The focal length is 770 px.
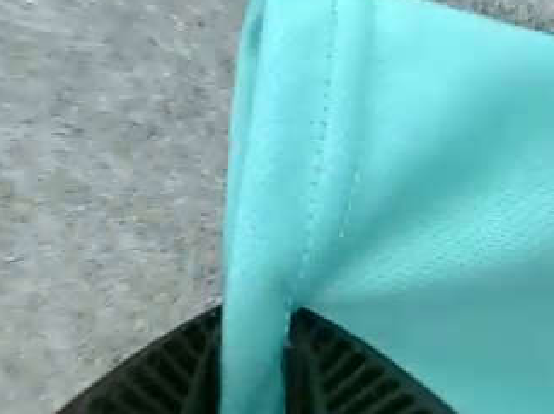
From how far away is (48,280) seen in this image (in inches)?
7.51

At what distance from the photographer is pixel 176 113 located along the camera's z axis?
0.578 ft

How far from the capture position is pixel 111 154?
0.590 feet

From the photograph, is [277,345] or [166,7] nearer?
[277,345]

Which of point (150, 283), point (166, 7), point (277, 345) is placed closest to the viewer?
point (277, 345)

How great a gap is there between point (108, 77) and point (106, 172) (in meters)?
0.022

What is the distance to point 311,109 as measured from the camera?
0.136 meters

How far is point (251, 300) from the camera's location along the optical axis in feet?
0.428

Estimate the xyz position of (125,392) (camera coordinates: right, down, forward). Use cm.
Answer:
(-1.9, 2.4, 10.2)

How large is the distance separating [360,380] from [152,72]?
9.6 centimetres

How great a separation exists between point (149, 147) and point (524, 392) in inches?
3.77

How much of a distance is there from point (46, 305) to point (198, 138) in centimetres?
5.7

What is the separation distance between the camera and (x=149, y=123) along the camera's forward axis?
0.177 m

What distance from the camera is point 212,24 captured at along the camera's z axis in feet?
0.555

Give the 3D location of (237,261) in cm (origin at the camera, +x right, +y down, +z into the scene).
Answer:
(-0.7, 0.9, 13.6)

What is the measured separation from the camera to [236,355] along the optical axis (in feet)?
0.413

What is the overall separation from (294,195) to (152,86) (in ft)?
0.179

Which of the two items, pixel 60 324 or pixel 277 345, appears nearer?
pixel 277 345

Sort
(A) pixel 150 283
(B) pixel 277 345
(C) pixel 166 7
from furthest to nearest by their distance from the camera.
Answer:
(A) pixel 150 283, (C) pixel 166 7, (B) pixel 277 345

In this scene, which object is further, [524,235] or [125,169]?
[125,169]

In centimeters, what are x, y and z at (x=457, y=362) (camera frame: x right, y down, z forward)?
(3.5, 3.0, 15.0)

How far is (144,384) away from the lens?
0.105 metres
